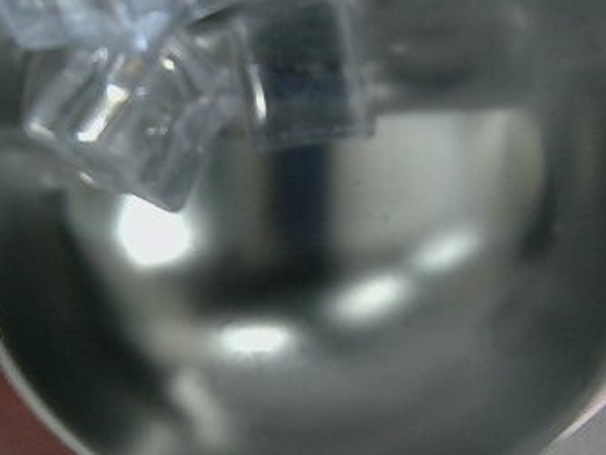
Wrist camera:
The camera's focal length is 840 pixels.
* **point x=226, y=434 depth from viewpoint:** 0.124 meters
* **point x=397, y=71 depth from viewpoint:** 0.132 meters
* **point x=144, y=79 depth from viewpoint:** 0.124 meters
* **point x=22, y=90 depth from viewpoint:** 0.122 meters
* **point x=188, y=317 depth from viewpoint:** 0.130 meters
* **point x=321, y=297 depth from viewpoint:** 0.132 meters
